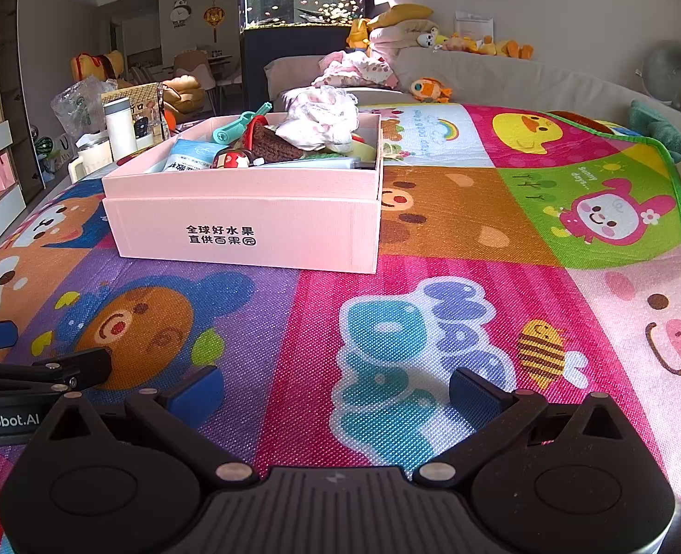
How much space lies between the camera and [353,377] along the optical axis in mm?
156

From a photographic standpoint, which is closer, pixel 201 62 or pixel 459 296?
pixel 459 296

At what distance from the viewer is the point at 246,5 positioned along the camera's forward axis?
5.832 ft

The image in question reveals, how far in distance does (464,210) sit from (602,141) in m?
0.30

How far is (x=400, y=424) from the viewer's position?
0.445ft

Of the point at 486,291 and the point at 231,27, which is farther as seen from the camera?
the point at 231,27

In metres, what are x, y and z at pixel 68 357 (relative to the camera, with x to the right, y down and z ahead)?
(-0.126, 0.036, 0.120)

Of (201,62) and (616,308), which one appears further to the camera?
(201,62)

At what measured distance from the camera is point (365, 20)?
1.89 m

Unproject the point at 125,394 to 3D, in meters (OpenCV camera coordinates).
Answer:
(-0.108, 0.058, 0.141)

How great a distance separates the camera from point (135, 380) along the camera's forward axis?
0.15 meters

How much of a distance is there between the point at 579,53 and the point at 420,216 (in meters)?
1.29

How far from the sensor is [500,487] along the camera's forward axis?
4.7 centimetres

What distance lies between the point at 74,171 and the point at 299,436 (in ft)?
2.67

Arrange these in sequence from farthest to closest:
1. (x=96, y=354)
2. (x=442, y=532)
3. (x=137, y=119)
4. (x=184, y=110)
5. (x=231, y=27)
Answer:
(x=231, y=27) → (x=184, y=110) → (x=137, y=119) → (x=96, y=354) → (x=442, y=532)

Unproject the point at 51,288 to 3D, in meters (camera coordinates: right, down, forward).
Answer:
(-0.234, 0.007, 0.207)

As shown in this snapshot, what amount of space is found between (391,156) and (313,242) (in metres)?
0.25

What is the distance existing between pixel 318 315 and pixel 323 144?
152 millimetres

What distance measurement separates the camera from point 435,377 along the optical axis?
0.509 feet

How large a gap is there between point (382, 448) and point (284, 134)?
0.760 ft

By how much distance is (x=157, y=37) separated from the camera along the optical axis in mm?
4062

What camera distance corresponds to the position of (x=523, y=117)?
0.45 metres

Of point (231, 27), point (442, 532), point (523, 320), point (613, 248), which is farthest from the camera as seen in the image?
point (231, 27)
